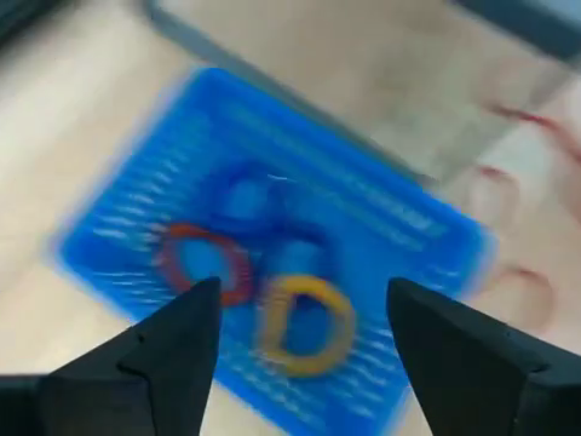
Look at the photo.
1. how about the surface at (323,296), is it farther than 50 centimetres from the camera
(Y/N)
N
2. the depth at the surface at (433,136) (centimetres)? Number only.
23.3
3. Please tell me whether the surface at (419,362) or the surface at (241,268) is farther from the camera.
surface at (241,268)
